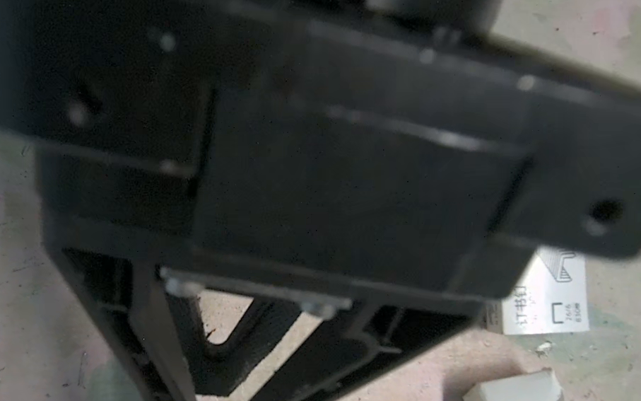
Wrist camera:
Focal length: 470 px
Straight-line distance, the surface at (73, 50) to the surface at (537, 337)?
=> 7.6 inches.
Which one is more in the foreground, the surface at (73, 50) or the surface at (82, 396)?
=> The surface at (73, 50).
What depth does the camera see the surface at (34, 282) at?
=> 6.5 inches.
How far into the scene is the surface at (537, 337), counting from the camera?
=> 7.7 inches.
Which one's nearer, the surface at (511, 365) or the surface at (461, 248)?
=> The surface at (461, 248).
How far does the camera sit from the surface at (268, 164)?
=> 2.0 inches.
Quick check: how far is the surface at (34, 282) from the surface at (82, 396)?
=> 1.8 inches.
What's the as-the-crow-flies distance from the surface at (511, 365) to the surface at (268, 164)?
=> 6.8 inches.
